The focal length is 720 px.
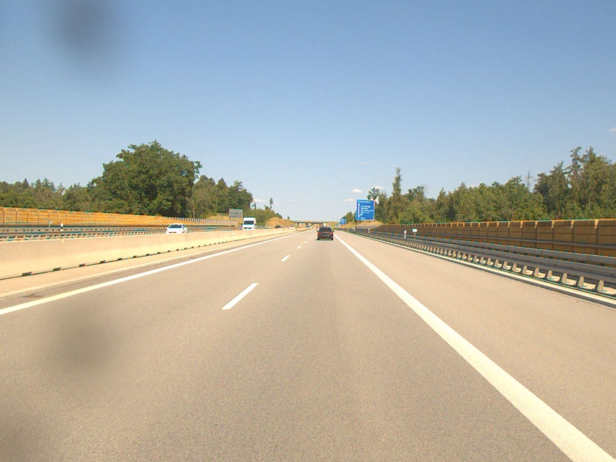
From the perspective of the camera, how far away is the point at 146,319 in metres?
11.7

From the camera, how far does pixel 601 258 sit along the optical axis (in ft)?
56.0

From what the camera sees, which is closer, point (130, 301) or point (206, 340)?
point (206, 340)

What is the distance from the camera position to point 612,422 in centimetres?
569

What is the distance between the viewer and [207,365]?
798 centimetres

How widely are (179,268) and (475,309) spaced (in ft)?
45.5

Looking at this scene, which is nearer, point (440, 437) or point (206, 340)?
point (440, 437)

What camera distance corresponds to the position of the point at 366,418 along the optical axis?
19.3 ft

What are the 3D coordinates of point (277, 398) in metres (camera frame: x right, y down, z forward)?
(-0.27, 1.41, 6.38)

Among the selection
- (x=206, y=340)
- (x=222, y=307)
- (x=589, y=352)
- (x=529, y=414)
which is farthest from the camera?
(x=222, y=307)

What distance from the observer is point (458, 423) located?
222 inches

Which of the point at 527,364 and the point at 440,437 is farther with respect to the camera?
the point at 527,364

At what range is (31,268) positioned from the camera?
722 inches

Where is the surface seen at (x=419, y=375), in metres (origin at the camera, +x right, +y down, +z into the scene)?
(1.17, 1.45, 7.54)

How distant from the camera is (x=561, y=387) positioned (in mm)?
6867

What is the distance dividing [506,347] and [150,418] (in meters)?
5.01

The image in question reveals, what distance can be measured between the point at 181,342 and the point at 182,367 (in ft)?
5.52

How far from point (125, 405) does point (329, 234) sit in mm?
70740

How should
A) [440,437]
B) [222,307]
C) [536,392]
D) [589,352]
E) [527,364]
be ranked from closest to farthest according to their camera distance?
[440,437], [536,392], [527,364], [589,352], [222,307]

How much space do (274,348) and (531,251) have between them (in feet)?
52.2

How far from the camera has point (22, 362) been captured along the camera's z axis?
8073 millimetres

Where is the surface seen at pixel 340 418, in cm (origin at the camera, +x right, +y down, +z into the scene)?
(26, 144, 582)

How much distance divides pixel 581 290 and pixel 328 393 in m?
11.5
